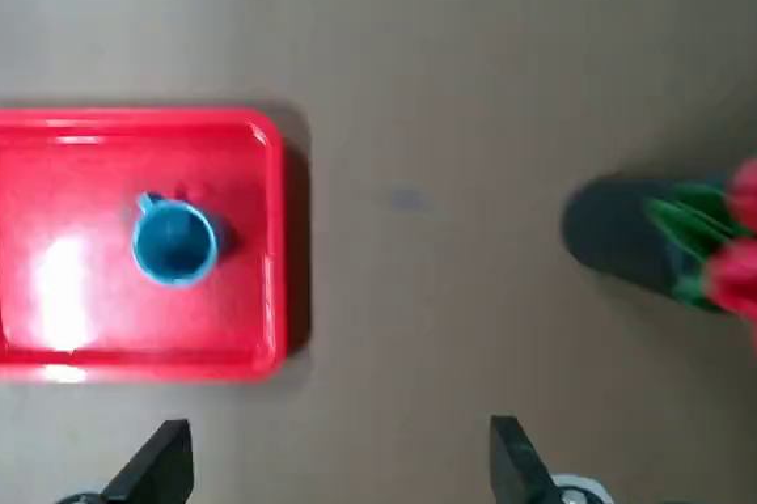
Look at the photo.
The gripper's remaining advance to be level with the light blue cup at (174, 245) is 14.0 in.
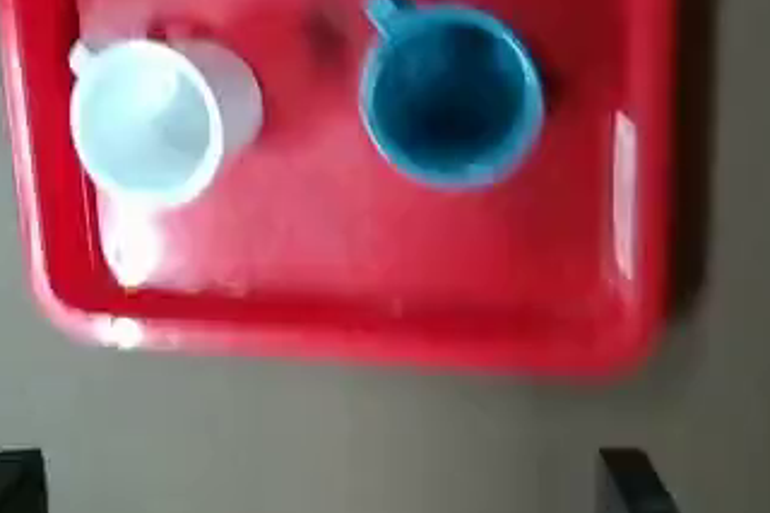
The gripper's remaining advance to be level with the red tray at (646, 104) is 10.4 in.
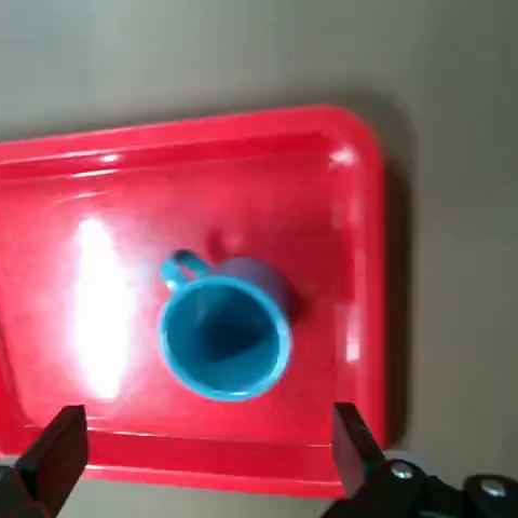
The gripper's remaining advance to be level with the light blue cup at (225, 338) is 5.5 in.
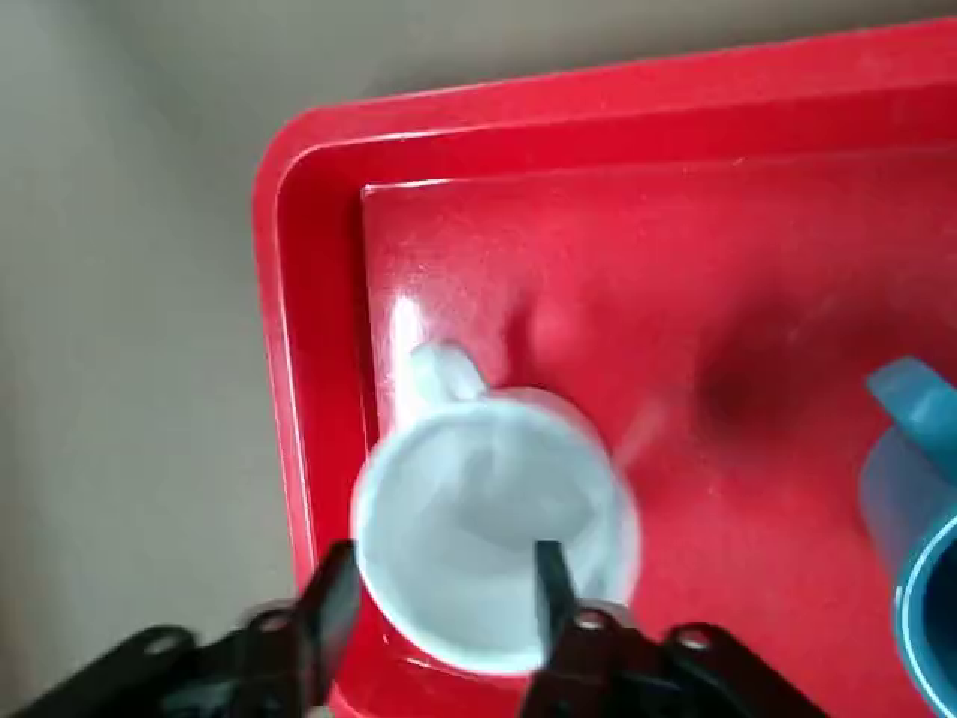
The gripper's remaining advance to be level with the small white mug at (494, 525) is 1.8 in.
